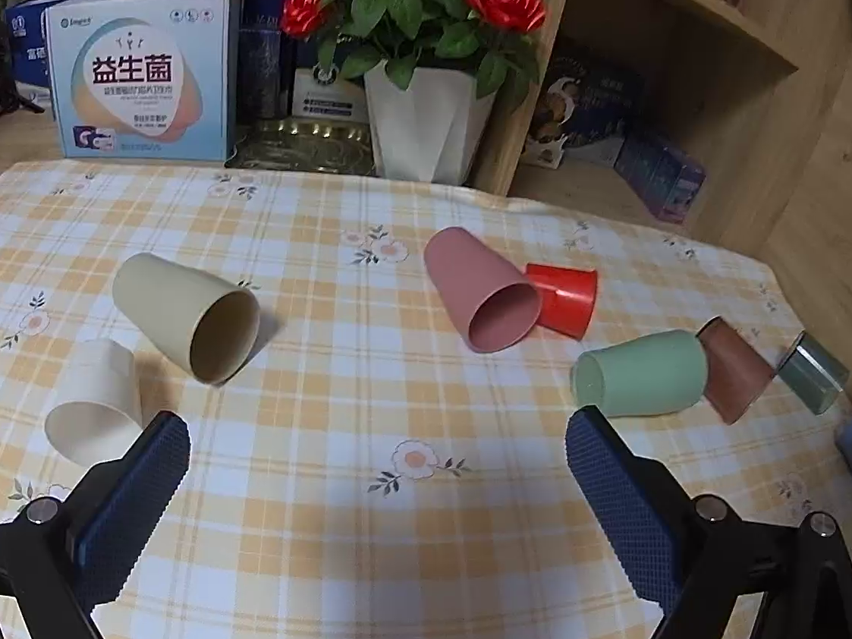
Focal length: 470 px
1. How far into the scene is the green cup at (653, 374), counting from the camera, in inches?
12.2 in
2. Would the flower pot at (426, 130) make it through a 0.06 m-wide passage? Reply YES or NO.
NO
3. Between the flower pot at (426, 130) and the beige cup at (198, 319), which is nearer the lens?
the beige cup
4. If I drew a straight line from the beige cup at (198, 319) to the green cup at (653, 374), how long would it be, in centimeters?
32.9 cm
